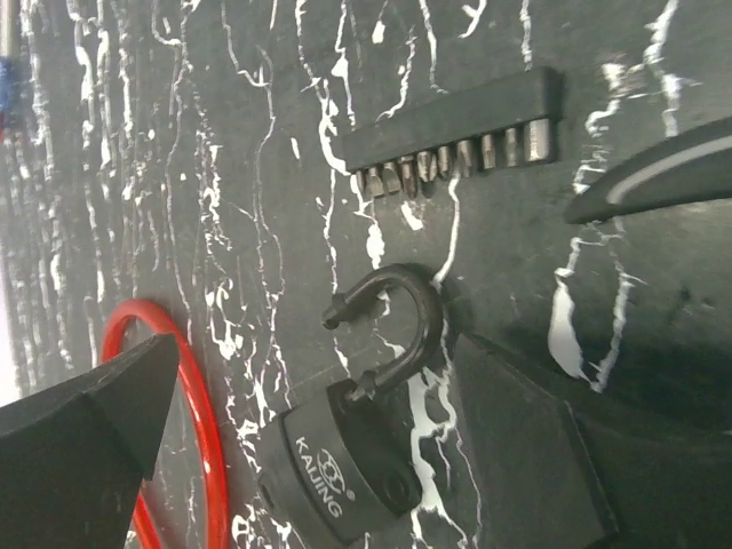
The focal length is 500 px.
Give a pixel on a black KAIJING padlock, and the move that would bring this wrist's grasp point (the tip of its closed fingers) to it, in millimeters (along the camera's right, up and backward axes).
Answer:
[353, 452], offset (10, -42, -27)

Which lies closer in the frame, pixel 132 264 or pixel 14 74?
pixel 132 264

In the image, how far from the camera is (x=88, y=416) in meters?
0.09

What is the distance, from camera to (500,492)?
0.377ft

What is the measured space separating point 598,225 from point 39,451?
137 mm

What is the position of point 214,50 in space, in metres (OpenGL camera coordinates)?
(-0.079, 0.116, -0.250)

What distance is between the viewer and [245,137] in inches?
9.43

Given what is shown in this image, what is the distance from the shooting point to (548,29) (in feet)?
0.47

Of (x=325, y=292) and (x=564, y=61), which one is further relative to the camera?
(x=325, y=292)

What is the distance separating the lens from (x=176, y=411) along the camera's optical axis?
12.53 inches

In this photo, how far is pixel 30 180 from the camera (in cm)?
50.4

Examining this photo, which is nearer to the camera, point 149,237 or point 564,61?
point 564,61

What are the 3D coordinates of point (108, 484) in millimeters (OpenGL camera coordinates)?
(-52, -43, -96)

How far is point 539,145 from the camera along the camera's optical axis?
142mm

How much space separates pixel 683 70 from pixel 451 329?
95mm

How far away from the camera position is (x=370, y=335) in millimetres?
197

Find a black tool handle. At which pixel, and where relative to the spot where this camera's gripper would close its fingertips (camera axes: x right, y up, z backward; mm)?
(706, 159), offset (90, 46, 32)

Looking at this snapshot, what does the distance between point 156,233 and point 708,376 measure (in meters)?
0.29

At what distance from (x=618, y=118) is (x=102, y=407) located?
0.14 m
